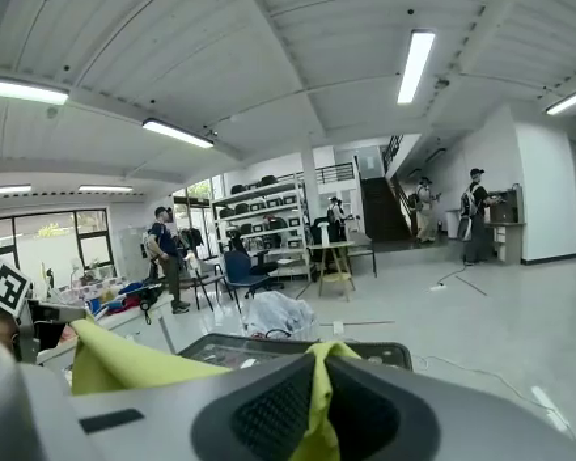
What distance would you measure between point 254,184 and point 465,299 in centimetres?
387.8

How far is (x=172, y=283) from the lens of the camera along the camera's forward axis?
2957 mm

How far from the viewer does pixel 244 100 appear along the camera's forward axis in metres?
2.561

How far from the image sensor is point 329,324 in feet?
5.676

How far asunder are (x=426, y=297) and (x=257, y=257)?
2.545 meters

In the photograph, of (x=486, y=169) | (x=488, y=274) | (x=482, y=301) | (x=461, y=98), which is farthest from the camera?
(x=486, y=169)

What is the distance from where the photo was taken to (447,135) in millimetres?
3490

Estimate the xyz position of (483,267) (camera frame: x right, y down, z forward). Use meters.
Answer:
(3.037, 0.484, 2.137)

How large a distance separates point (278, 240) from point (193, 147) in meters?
2.458

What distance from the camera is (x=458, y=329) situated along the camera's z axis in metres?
1.072

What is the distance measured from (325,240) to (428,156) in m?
4.546

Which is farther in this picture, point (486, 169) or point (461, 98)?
point (486, 169)

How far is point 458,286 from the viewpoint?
5.940ft

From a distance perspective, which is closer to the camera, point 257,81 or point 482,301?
point 482,301

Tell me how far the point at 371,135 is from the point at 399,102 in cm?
139.9

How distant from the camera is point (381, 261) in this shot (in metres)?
3.458

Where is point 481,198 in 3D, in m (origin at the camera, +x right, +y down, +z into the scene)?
(3.017, -0.646, 2.269)

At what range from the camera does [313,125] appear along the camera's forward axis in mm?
3474

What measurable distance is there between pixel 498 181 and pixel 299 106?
3.700 metres

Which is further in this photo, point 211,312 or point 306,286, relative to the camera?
point 306,286

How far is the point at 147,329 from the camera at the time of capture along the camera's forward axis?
7.602 feet

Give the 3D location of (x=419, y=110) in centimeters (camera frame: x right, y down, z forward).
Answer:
(219.2, -222.2, 280.6)

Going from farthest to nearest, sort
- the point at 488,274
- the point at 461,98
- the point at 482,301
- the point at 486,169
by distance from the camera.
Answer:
1. the point at 486,169
2. the point at 461,98
3. the point at 488,274
4. the point at 482,301
